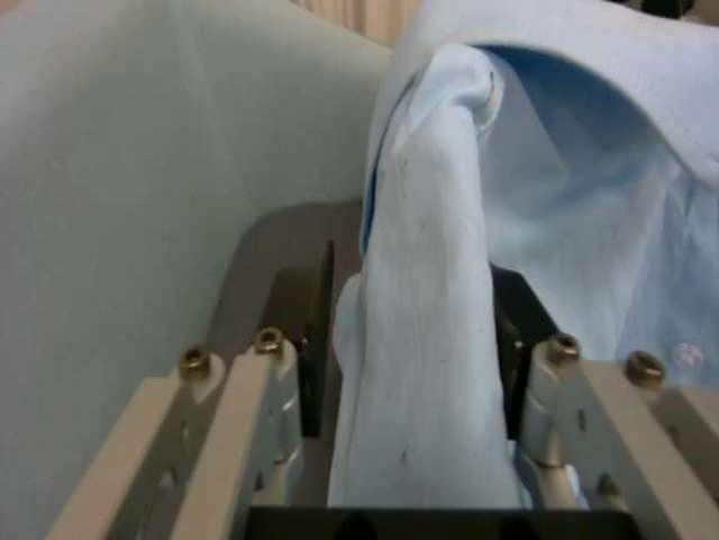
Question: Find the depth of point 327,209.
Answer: 72.2 cm from the camera.

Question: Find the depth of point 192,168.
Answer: 57.9 cm from the camera.

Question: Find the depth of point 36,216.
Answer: 35.1 cm from the camera.

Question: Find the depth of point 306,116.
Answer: 62.7 cm from the camera.

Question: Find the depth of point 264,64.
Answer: 57.6 cm from the camera.

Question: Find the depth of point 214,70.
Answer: 58.0 cm from the camera.

